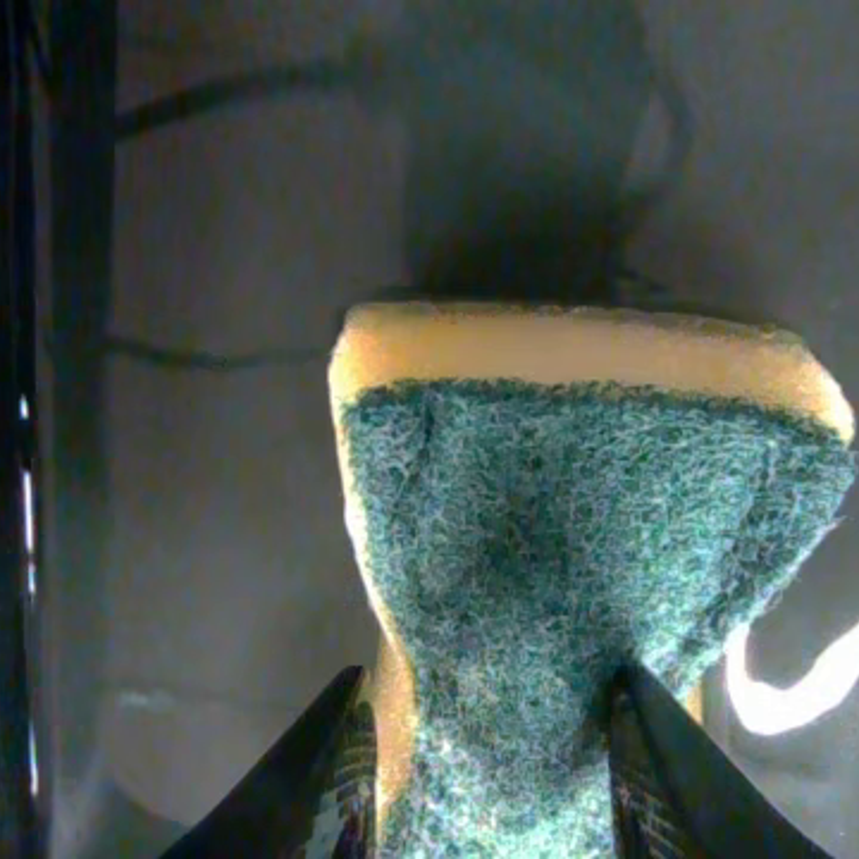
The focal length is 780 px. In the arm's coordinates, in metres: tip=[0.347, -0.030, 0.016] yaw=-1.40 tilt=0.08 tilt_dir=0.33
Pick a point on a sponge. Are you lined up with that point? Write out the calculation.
Sponge: at (595, 549)
Spot straight below the gripper: (491, 705)
Gap right in the image ~ 0.011 m
Gap up in the image ~ 0.024 m
Image right, in the arm's axes = (cos(yaw), sin(yaw)) = (cos(-1.40), sin(-1.40)) = (0.170, -0.985)
Image up, in the arm's axes = (-sin(yaw), cos(yaw)) = (0.985, 0.170)
Move = gap right * image right + gap up * image up = 0.011 * (0.170, -0.985) + 0.024 * (0.985, 0.170) = (0.026, -0.007) m
Goal = tip + move = (0.347, -0.030) + (0.026, -0.007) = (0.373, -0.037) m
Length of the move = sqrt(0.026**2 + (-0.007)**2) = 0.027 m
Lined up (within 0.02 m)? 0.027 >= 0.02, so no
